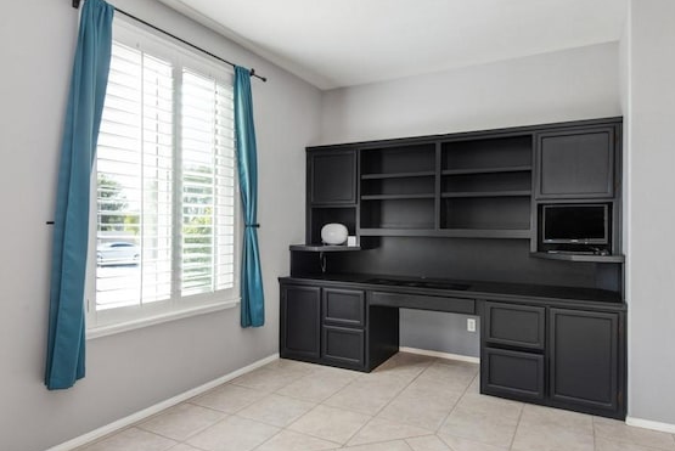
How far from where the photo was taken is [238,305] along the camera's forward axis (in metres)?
3.63

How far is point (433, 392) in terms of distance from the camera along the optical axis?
129 inches

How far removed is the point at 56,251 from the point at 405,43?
2930 millimetres

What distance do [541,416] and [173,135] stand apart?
319cm

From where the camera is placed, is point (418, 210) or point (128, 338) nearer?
point (128, 338)

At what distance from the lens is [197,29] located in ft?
10.8

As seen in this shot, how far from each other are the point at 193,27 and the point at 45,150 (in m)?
1.49

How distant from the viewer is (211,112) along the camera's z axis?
3373 mm

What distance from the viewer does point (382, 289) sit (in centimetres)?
366

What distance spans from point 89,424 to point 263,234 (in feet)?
6.31

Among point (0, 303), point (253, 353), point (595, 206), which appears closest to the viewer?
point (0, 303)

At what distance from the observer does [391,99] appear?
175 inches

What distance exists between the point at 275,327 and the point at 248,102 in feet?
6.74

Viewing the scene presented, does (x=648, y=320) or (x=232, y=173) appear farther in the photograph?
(x=232, y=173)

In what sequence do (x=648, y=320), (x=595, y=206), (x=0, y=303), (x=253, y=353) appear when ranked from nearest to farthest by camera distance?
(x=0, y=303) → (x=648, y=320) → (x=595, y=206) → (x=253, y=353)

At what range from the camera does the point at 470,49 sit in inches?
145

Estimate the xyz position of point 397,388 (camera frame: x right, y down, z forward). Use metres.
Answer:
(0.47, 1.30, 3.36)

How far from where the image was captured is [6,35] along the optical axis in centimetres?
222

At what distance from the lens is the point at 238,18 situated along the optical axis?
10.7 feet

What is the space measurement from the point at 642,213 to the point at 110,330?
3.40 m

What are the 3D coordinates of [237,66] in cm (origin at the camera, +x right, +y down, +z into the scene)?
(-82, -131, 359)

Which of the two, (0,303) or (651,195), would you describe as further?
(651,195)

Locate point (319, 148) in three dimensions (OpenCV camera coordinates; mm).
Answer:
(-183, -778, 4404)
